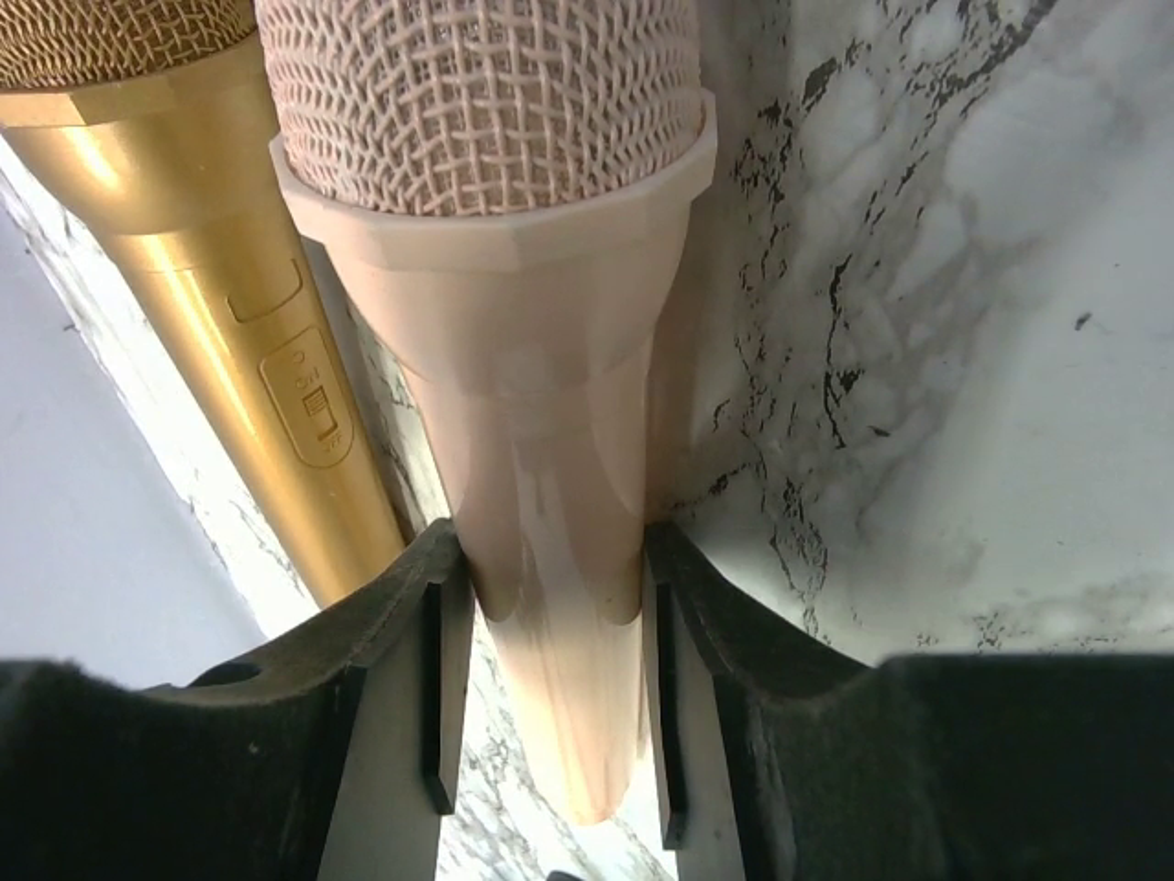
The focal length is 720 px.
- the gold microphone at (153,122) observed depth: 11.1 centimeters
